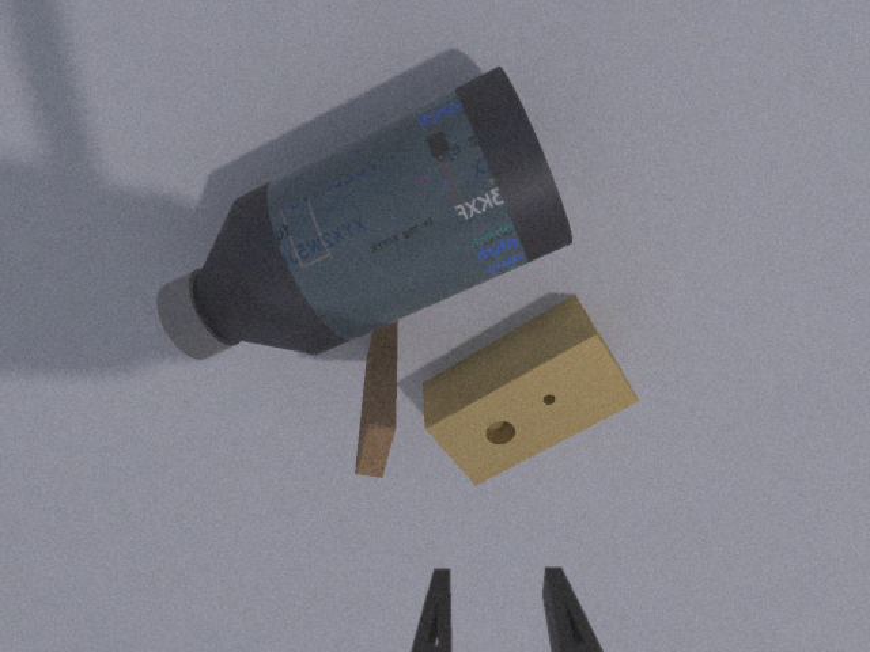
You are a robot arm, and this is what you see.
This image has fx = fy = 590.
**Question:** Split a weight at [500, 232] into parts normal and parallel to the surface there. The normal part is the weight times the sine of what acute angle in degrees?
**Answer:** 77 degrees

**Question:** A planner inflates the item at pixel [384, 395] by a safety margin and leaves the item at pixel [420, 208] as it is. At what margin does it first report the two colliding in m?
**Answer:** 0.012 m

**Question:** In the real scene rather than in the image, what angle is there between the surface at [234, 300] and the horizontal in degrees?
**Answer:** 36 degrees

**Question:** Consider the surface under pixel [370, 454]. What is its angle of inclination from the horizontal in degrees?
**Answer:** 1 degree

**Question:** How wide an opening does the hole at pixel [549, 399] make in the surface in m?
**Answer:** 0.005 m

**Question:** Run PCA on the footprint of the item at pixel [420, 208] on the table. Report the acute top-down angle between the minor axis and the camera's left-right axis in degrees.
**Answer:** 70 degrees

